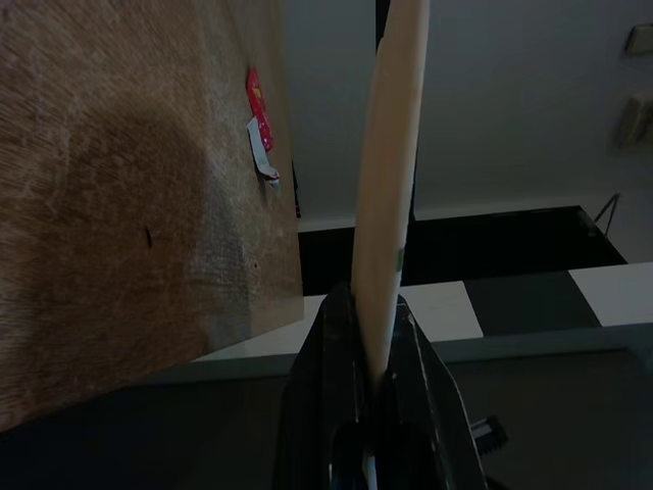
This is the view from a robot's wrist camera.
How far back from the lens is the surface at [421, 30]? Round it.
Somewhere near 6 centimetres.
Estimate how far the surface at [120, 379] lies from the surface at [120, 147] in the physical scene. Round it.
Somewhere around 7 centimetres.
Who's farther from the camera here, the surface at [49, 181] or the surface at [120, 147]?
I think the surface at [120, 147].
Is the surface at [228, 36] farther from the camera than the surface at [93, 389]? Write 1 for yes and 0 for no.
1
i need the depth for the surface at [111, 278]
Round it.
Around 11 centimetres.
